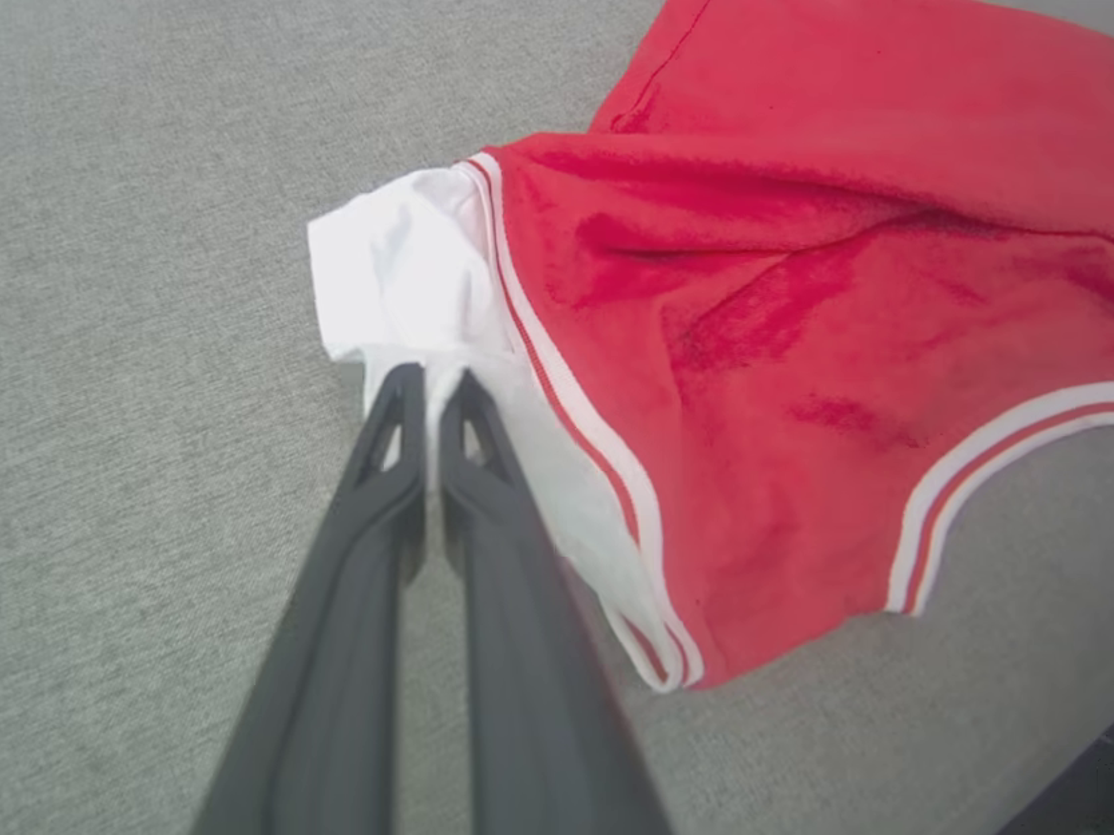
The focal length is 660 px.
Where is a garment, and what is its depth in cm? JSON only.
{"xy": [876, 248], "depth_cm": 24.2}
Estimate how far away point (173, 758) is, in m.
0.15
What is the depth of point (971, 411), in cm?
21.5
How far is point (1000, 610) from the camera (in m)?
0.19
